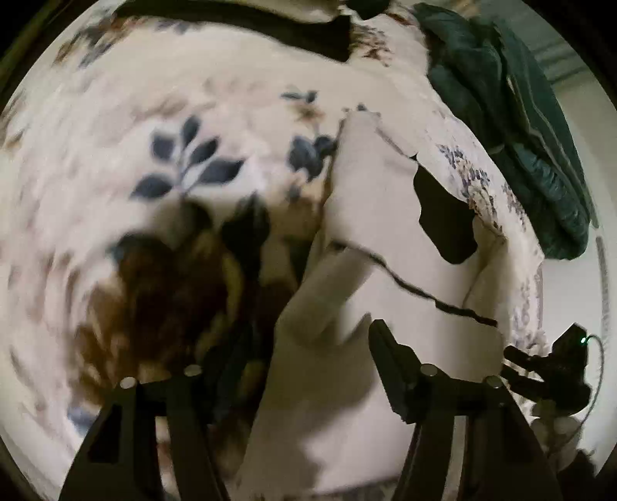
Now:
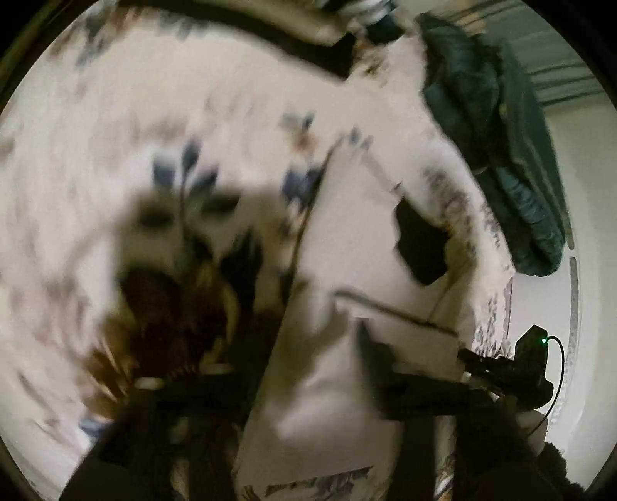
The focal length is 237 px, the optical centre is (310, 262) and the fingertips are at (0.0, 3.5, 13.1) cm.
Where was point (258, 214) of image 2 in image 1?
[262, 183]
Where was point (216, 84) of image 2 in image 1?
[215, 69]
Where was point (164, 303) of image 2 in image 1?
[158, 276]
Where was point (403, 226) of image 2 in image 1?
[423, 199]
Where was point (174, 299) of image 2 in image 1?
[170, 271]
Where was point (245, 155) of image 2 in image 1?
[247, 128]
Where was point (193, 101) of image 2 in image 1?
[193, 83]
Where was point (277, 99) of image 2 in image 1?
[277, 79]
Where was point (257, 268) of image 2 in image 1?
[263, 237]
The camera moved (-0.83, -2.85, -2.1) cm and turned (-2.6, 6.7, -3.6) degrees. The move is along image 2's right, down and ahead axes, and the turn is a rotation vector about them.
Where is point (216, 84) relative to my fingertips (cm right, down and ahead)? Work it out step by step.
Match in image 1: (215, 69)
Lens distortion: too large to triangulate
Depth by eye: about 14.5 cm
Right of the camera: about -7.8 cm
Down from the camera: about -14.8 cm
Offset = (right, down, depth) - fingertips = (-7.8, -14.8, 14.5) - (0.0, 3.5, 13.1) = (-7.8, -18.3, 1.4) cm
Is that point where the fingertips would close? no
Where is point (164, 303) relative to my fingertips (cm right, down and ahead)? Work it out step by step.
Match in image 1: (158, 276)
Lens distortion: large, but it mostly cancels out here
Corrected for the turn = (158, 276) rotated by (2.6, -6.7, 3.6) degrees = (115, 255)
Disparity in x = 115 - 164 = -49 px
Pixels from centre = 115 - 310 = -195 px
Depth = (focal length * move right - pixels from centre * move ahead) / disparity = (237 * (-0.83) - (-195) * (-2.1)) / (-49) = (-196.71 - 409.5) / (-49) = -606.21 / (-49) = 12.4 cm
Right of the camera: about -9.0 cm
Down from the camera: about 2.6 cm
Offset = (right, down, depth) - fingertips = (-9.0, 2.6, 12.4) - (0.0, 3.5, 13.1) = (-9.0, -0.9, -0.7) cm
Is that point where the fingertips would close? no
